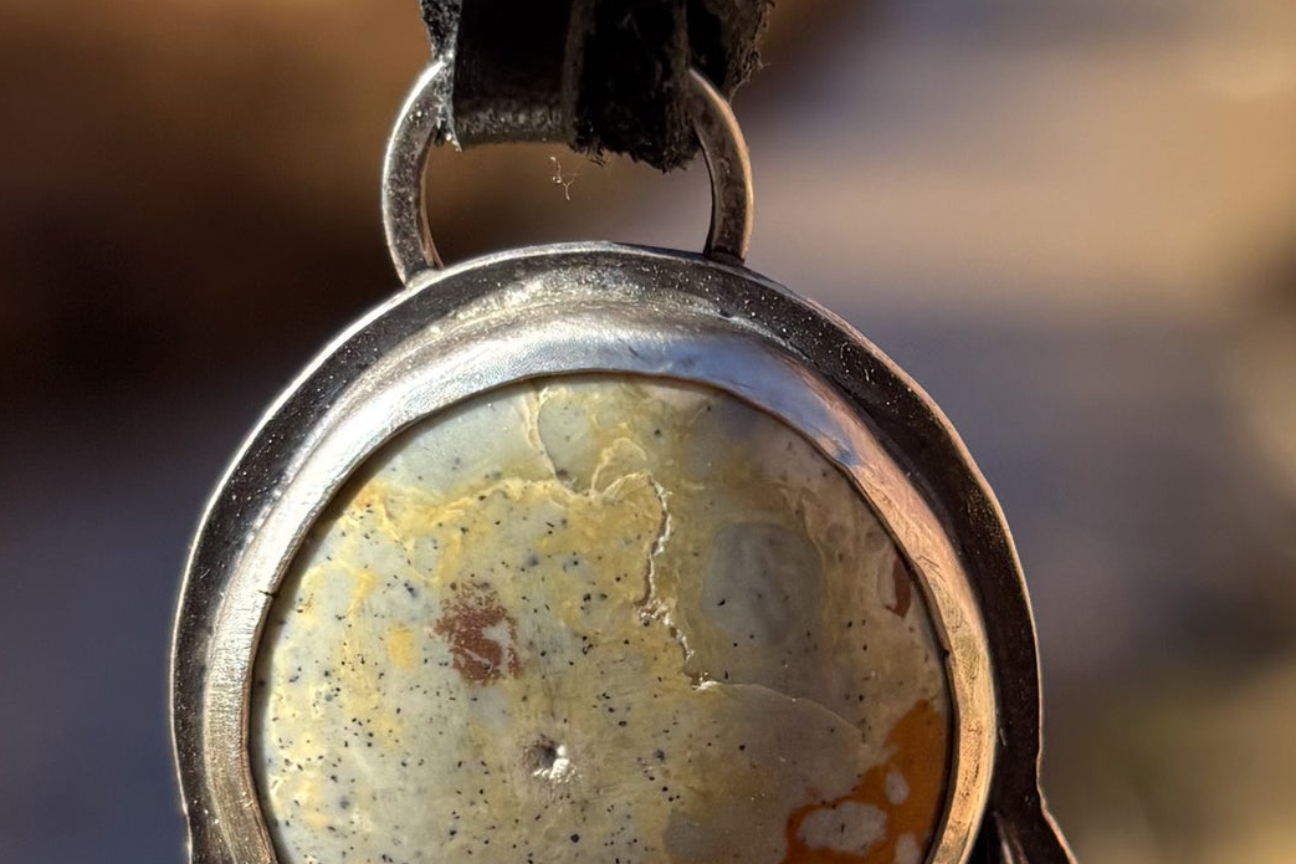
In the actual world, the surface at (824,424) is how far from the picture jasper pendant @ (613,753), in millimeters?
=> 14 mm
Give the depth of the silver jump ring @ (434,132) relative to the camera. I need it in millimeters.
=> 97 mm
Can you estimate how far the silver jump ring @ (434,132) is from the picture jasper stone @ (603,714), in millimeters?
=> 24 mm
